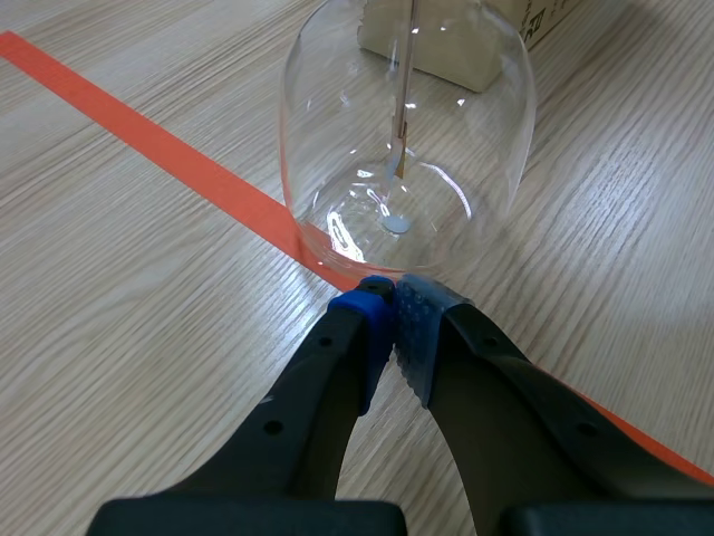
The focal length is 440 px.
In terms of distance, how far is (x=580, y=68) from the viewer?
263 millimetres

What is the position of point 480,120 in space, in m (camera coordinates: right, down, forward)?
(0.066, -0.087, 0.240)

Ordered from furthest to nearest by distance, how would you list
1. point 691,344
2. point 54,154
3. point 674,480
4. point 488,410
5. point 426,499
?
point 54,154
point 691,344
point 426,499
point 488,410
point 674,480

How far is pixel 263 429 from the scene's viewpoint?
0.254 feet

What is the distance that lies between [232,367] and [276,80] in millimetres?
178

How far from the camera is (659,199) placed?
0.209m

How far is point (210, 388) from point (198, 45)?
23.0 cm

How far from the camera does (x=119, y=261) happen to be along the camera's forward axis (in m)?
0.195

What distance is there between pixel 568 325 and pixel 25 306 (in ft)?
0.741

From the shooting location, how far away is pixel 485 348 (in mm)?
102

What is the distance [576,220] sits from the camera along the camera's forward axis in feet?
0.667

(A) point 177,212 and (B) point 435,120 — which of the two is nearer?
(A) point 177,212

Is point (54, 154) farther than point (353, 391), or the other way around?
point (54, 154)

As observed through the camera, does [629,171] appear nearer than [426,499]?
No

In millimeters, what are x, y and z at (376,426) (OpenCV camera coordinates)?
(6, 53, 157)

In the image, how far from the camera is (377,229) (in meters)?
0.197

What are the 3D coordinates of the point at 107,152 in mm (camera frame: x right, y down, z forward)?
(-135, -67, 231)

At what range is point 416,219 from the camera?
0.653 ft

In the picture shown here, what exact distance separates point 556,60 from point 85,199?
0.912 feet

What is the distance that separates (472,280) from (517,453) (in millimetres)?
107

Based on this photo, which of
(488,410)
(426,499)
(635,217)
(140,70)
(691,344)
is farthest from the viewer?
(140,70)

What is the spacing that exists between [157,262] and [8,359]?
67mm

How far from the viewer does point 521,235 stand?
0.653ft
